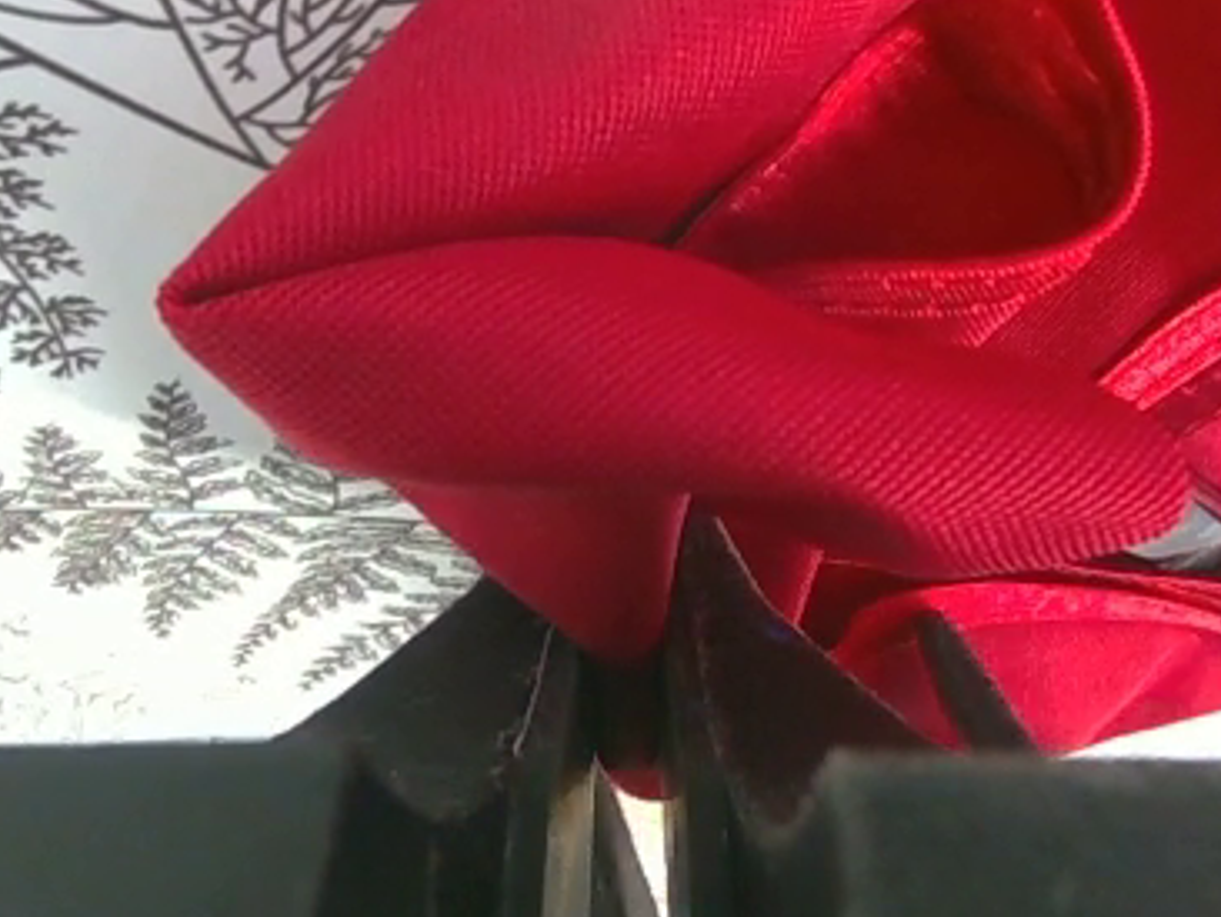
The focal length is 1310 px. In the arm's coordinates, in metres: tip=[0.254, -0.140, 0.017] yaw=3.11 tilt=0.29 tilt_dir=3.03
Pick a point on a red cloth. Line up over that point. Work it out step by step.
Red cloth: at (1125, 45)
Spot straight below the gripper: (623, 508)
Error right in the image: about 0.042 m
Error up in the image: about 0.060 m
Image right, in the arm's axes = (cos(yaw), sin(yaw)) = (cos(3.11), sin(3.11)) = (-1.000, 0.032)
Image up, in the arm's axes = (-sin(yaw), cos(yaw)) = (-0.032, -1.000)
Move = error right * image right + error up * image up = 0.042 * (-1.000, 0.032) + 0.060 * (-0.032, -1.000) = (-0.044, -0.059) m
Target = tip + move = (0.254, -0.140) + (-0.044, -0.059) = (0.210, -0.199) m
Length of the move = sqrt((-0.044)^2 + (-0.059)^2) = 0.074 m
Lined up to begin with (within 0.02 m)? 0.074 >= 0.02, so no
